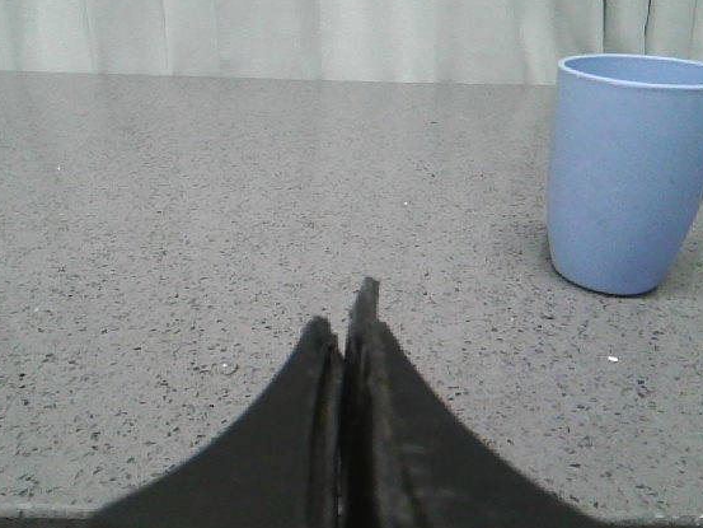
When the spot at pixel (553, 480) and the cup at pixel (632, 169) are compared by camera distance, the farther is the cup at pixel (632, 169).
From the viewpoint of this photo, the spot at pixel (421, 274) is 32 centimeters away.
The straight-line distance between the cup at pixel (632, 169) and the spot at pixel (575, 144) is 3 centimeters.
